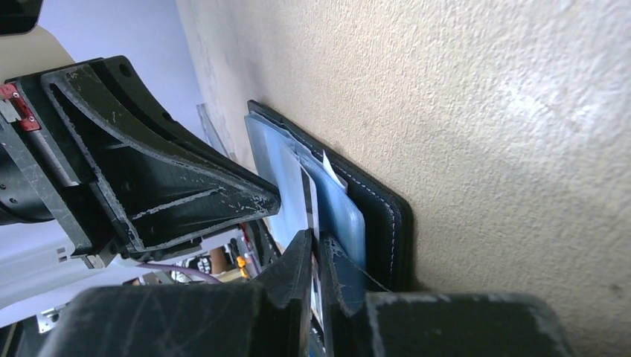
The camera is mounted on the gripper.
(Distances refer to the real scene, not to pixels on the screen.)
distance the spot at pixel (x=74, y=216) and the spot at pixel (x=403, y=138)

about 165 mm

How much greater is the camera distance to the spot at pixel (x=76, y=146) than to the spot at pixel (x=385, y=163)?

about 56 mm

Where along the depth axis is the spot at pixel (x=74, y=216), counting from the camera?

about 159 mm

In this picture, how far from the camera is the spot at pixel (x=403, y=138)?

about 83 mm

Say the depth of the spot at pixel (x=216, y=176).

about 175 mm

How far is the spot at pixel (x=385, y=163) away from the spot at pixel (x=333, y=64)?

about 37 mm

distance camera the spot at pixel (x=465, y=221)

about 72 mm

